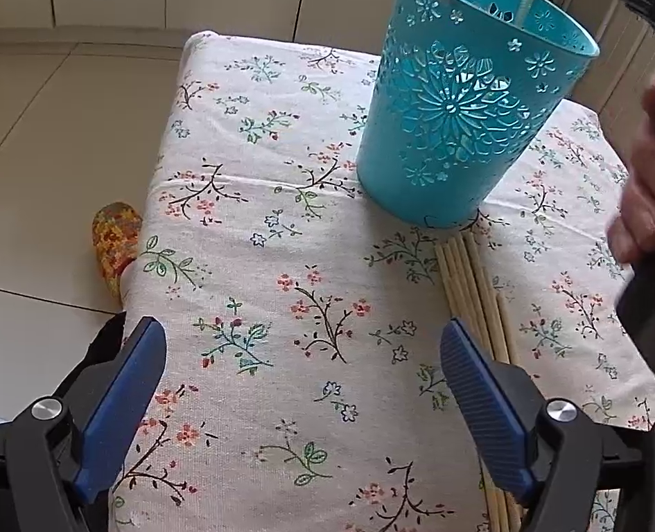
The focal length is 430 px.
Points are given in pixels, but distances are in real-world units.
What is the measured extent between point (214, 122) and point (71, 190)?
605 millimetres

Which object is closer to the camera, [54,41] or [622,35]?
[622,35]

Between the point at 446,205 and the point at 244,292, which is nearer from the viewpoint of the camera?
the point at 244,292

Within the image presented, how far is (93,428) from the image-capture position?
7.0cm

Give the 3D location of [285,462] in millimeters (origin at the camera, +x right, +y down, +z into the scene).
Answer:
(-18, 92, 183)

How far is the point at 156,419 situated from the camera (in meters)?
0.178

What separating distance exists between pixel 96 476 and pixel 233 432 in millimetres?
125

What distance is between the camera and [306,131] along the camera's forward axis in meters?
0.318

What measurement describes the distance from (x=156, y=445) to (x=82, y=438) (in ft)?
0.391

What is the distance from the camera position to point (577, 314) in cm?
27.7

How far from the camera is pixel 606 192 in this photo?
37.7 cm

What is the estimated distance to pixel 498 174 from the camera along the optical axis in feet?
0.831

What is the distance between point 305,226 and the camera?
0.267m

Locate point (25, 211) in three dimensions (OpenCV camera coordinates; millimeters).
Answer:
(-586, -88, 678)

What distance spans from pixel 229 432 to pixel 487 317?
0.167 meters

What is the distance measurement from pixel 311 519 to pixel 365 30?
1.154 metres

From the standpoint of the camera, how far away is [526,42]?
16.3cm

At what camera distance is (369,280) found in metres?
0.255

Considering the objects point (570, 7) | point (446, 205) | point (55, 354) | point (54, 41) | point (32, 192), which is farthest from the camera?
point (54, 41)

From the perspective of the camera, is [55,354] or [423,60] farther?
[55,354]

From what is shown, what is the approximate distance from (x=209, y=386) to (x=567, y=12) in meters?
1.268

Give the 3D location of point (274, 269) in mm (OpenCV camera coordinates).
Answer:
(-30, 2, 243)

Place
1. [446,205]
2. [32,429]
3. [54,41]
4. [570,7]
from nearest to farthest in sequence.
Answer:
[32,429], [446,205], [570,7], [54,41]
